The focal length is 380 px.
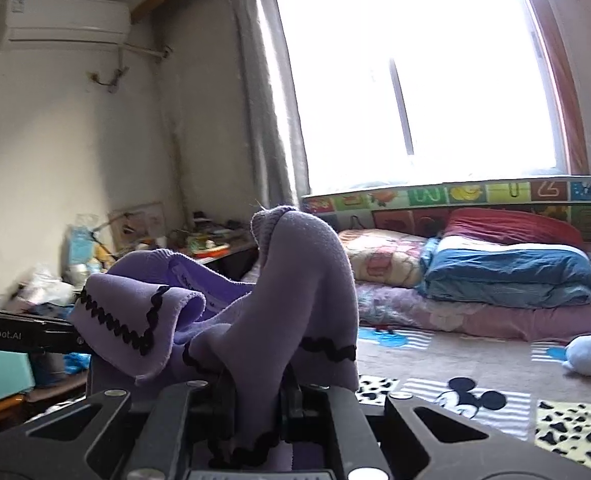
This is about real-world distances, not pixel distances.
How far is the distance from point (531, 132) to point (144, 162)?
2130 millimetres

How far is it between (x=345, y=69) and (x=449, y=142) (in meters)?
0.602

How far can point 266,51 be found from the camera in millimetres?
1704

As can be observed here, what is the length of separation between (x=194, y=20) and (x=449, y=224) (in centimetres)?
189.7

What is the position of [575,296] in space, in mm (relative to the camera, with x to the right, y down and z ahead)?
(793, 131, 843)

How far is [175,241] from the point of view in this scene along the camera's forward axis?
6.958 feet

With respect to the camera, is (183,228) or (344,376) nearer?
(344,376)

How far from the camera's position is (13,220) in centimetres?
153.6

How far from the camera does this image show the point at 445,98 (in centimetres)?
150.9

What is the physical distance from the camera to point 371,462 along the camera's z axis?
0.059 meters

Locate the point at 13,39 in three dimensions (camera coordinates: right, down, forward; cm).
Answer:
(-148.9, -117.4, 143.2)

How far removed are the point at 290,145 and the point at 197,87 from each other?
812mm

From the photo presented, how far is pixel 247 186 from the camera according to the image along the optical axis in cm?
206.7

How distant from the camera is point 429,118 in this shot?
156.8 centimetres

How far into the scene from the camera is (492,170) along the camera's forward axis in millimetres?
1407

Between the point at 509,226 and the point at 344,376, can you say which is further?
the point at 509,226

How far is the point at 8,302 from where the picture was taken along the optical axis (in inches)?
53.15

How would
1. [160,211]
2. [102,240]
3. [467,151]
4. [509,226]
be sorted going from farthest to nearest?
[160,211] → [102,240] → [467,151] → [509,226]

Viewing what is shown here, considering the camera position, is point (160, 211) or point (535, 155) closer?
point (535, 155)

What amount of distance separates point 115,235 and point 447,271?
67.39 inches

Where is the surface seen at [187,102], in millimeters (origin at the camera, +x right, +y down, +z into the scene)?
(-659, -882, 2212)

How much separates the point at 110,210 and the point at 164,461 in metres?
2.220

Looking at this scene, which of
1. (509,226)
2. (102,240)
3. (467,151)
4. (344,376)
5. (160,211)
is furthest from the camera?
(160,211)
